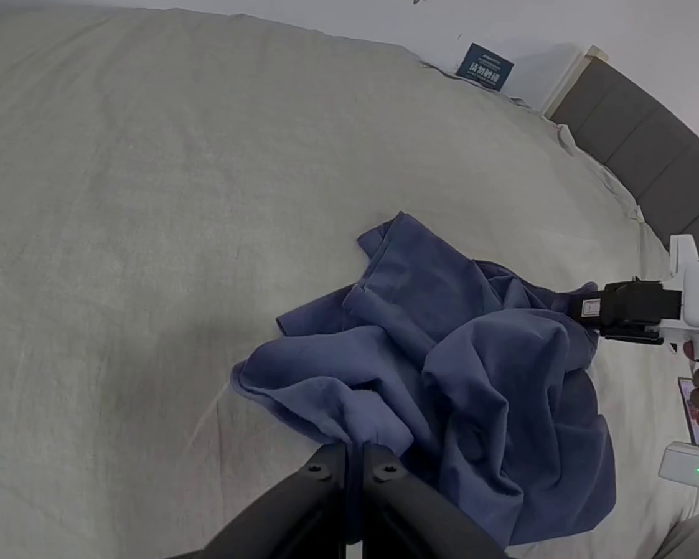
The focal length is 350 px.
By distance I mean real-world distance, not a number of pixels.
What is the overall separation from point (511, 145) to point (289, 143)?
0.477 meters

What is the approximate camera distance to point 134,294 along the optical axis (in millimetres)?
211

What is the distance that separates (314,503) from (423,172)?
1.354ft

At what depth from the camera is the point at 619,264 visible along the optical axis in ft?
1.633

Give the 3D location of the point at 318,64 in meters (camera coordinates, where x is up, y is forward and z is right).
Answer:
(0.391, 0.566, -0.058)

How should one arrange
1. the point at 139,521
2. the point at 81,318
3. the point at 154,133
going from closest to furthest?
the point at 139,521 → the point at 81,318 → the point at 154,133

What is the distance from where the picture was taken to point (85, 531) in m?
0.118

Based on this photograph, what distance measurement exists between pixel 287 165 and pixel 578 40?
121.1cm

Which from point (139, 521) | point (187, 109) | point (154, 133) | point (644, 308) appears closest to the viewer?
point (139, 521)

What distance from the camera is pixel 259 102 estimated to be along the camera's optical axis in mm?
405

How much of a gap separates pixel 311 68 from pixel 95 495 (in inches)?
25.06

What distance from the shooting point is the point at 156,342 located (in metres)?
0.200

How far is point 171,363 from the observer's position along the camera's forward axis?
19.6 centimetres

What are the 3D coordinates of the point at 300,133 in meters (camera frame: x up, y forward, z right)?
(0.170, 0.387, -0.057)

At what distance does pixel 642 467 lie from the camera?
0.271 meters

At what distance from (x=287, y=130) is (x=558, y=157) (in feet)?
2.131

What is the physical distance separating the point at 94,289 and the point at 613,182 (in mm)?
1040

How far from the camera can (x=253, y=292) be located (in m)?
0.246

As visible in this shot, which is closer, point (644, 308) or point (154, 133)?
point (644, 308)

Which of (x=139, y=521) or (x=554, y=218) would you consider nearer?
(x=139, y=521)

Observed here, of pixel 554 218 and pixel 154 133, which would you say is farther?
pixel 554 218

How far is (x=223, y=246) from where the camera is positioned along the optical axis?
25.9 centimetres

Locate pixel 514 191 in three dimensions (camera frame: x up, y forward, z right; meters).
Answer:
(0.137, 0.492, 0.251)
